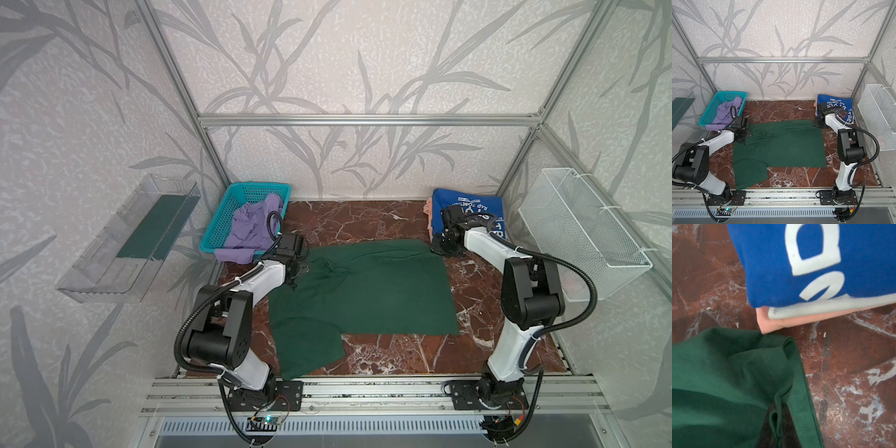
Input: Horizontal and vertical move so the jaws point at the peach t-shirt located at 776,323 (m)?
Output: right by 0.002 m; up by 0.043 m
